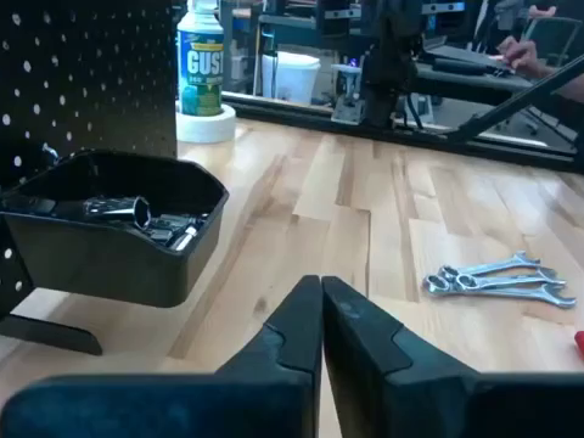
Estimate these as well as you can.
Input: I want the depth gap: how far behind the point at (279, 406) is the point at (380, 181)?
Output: 525 millimeters.
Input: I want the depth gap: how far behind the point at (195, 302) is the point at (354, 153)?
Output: 334 millimeters.
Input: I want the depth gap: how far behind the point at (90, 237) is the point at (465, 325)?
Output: 121 millimeters.
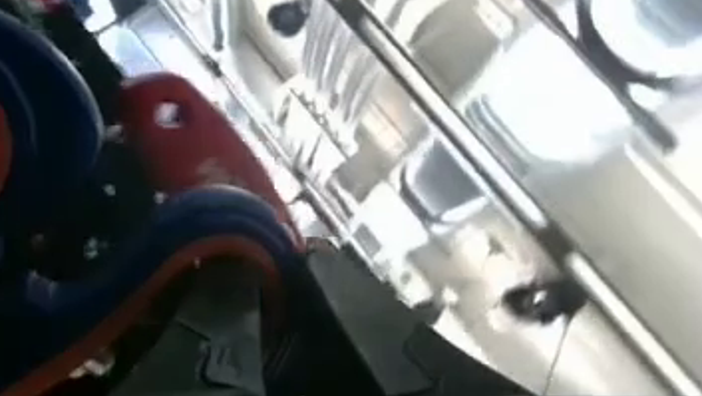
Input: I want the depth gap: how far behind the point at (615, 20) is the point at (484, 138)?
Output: 895 millimeters.
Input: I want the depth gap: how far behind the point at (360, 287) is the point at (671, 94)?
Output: 2178 millimeters.
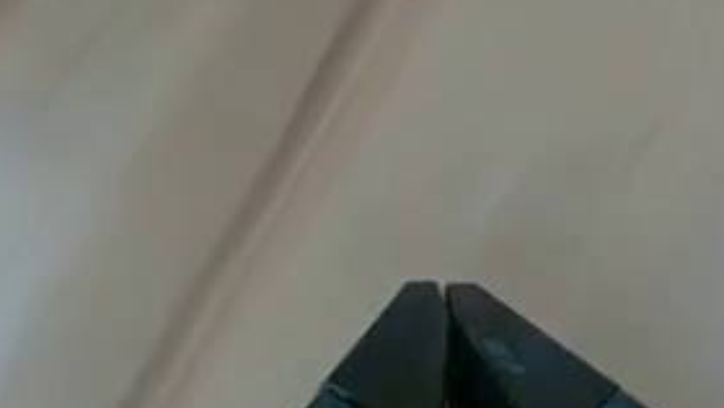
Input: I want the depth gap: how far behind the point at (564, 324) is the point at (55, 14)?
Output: 55 millimeters.
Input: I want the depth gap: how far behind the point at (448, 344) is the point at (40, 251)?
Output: 85 millimeters.
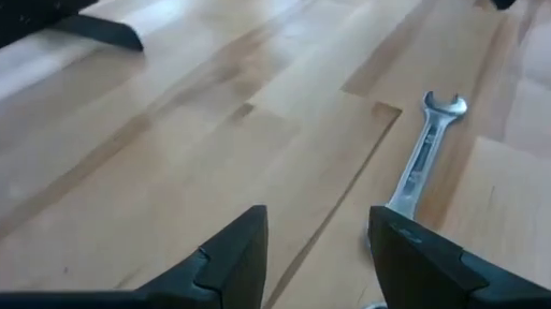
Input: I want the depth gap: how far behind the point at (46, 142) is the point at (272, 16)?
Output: 114 millimeters.
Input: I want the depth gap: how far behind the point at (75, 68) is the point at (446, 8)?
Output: 57 millimeters.
